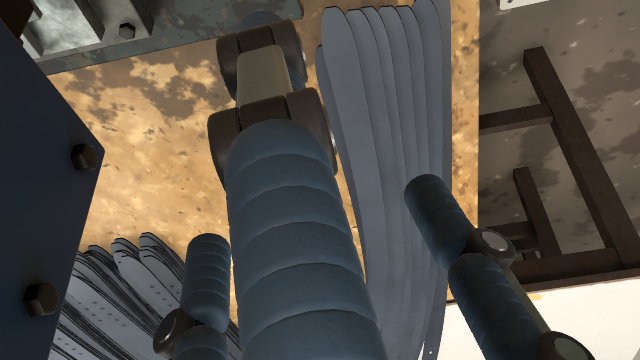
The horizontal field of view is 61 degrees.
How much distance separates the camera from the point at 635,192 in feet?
7.14

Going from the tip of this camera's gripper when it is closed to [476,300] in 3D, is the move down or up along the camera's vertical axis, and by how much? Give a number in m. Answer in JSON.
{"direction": "down", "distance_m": 0.031}

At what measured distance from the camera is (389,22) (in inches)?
22.61

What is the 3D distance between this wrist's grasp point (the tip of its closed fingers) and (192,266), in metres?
0.05

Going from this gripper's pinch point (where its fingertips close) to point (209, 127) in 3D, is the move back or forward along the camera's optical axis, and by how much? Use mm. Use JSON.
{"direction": "back", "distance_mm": 94}

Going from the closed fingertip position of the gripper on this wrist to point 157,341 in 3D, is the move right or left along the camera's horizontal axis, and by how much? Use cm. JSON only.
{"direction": "left", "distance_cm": 4.4}

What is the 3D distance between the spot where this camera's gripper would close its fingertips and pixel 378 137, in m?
0.54

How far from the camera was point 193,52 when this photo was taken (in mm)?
600

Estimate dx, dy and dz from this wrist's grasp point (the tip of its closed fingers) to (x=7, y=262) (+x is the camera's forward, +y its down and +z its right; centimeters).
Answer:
(8.2, 3.8, -14.5)

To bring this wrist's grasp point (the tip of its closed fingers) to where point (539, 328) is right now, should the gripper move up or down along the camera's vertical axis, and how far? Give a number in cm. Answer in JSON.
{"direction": "down", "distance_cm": 3.6}

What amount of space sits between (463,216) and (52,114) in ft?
0.82

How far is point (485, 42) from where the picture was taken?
5.136 ft

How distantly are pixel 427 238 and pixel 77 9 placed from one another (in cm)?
41.0

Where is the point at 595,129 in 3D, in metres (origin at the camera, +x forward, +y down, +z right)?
(1.876, -0.176, 0.960)

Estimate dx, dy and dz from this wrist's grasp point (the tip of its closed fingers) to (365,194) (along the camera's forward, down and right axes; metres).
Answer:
(0.627, 0.020, 0.073)

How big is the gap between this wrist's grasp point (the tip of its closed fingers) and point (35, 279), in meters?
0.18

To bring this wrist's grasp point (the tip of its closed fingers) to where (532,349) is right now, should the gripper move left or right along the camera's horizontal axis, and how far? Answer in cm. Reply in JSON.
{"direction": "right", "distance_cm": 5.6}

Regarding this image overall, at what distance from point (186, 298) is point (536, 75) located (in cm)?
153.4

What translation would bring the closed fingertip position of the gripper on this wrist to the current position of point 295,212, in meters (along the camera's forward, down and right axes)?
(-0.112, 0.002, 0.002)

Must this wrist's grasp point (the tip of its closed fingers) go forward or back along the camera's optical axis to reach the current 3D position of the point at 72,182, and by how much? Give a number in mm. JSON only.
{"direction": "forward", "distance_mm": 145}
